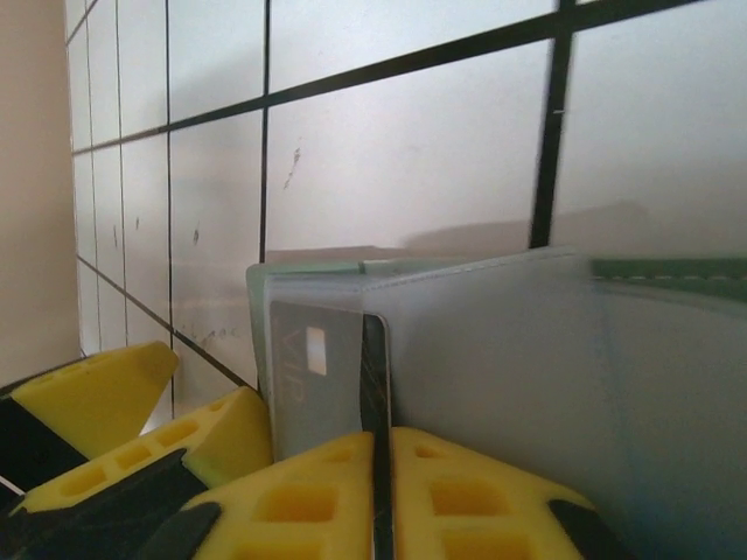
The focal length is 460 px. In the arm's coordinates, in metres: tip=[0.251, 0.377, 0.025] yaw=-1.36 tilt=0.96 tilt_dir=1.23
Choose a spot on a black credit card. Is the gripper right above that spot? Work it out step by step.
Black credit card: pixel (376, 373)
Where the gripper would land: (426, 440)
Offset right in the image ≈ -0.010 m
Offset up in the image ≈ 0.014 m
Image right, in the arm's axes = (cos(yaw), sin(yaw)) = (cos(-1.36), sin(-1.36)) = (0.209, -0.978)
Image up, in the arm's axes = (-sin(yaw), cos(yaw)) = (0.978, 0.209)
Move = offset right · image right + offset up · image up = -0.010 · (0.209, -0.978) + 0.014 · (0.978, 0.209) = (0.012, 0.013) m
Goal = tip + move = (0.251, 0.377) + (0.012, 0.013) = (0.263, 0.390) m
Distance to move = √(0.012² + 0.013²) = 0.018 m
Lined up (within 0.02 m)? 0.018 < 0.02, so yes
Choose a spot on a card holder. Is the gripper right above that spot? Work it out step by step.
Card holder: pixel (502, 350)
Where the gripper would land: (426, 440)
Offset right in the image ≈ 0.021 m
Offset up in the image ≈ 0.022 m
Image right, in the arm's axes = (cos(yaw), sin(yaw)) = (cos(-1.36), sin(-1.36)) = (0.209, -0.978)
Image up, in the arm's axes = (-sin(yaw), cos(yaw)) = (0.978, 0.209)
Move = offset right · image right + offset up · image up = 0.021 · (0.209, -0.978) + 0.022 · (0.978, 0.209) = (0.026, -0.016) m
Goal = tip + move = (0.251, 0.377) + (0.026, -0.016) = (0.277, 0.361) m
Distance to move = √(0.026² + (-0.016)²) = 0.031 m
Lined up (within 0.02 m)? 0.031 ≥ 0.02, so no
